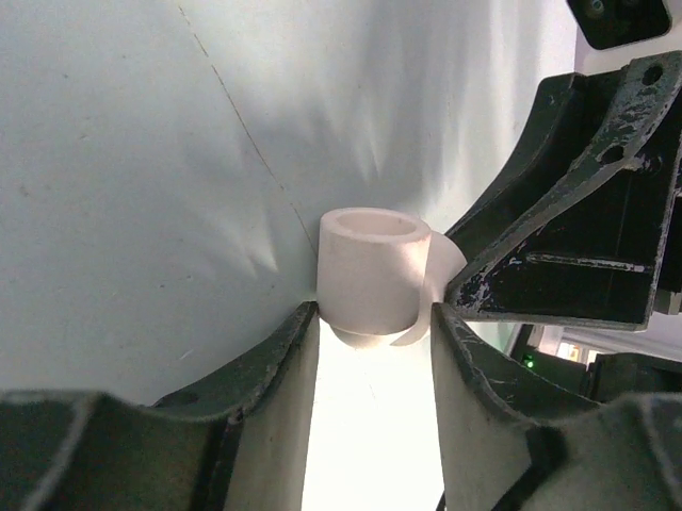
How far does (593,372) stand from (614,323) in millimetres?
296

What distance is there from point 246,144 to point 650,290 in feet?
0.492

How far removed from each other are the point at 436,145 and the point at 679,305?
0.119 m

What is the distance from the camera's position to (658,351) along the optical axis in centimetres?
66.3

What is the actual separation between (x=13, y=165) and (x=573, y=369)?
459mm

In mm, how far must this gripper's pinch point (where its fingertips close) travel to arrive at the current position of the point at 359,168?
50

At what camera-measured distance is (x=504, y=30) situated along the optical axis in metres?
0.258

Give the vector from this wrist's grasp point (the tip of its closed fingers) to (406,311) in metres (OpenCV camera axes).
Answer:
(0.008, -0.001, -0.014)

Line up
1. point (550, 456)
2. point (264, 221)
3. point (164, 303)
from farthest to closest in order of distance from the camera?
1. point (264, 221)
2. point (164, 303)
3. point (550, 456)

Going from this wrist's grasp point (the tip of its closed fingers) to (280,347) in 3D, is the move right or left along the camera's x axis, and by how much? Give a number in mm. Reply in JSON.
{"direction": "left", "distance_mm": 25}

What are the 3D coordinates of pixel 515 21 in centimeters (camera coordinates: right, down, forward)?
(10.8, -14.4, 27.2)

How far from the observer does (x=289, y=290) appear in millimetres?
142

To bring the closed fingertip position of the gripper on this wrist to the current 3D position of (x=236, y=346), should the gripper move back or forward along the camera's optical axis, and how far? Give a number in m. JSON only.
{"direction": "back", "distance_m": 0.021}

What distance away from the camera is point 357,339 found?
140 mm

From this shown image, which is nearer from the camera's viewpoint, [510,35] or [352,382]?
[352,382]

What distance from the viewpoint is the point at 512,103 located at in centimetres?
29.8

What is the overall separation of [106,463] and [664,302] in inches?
7.35

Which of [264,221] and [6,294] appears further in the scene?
[264,221]

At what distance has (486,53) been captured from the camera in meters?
0.242

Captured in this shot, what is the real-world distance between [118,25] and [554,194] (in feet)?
0.458

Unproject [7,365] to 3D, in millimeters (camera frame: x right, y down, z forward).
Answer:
(-57, 19, 84)

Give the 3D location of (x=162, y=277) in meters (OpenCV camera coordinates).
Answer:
(-0.039, 0.005, 0.105)

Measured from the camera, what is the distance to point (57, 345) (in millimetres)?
90

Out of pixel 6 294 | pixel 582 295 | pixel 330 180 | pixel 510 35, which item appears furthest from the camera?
pixel 510 35

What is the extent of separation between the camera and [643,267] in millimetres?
160

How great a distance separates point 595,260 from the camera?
166 millimetres

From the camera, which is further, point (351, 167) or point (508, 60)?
point (508, 60)
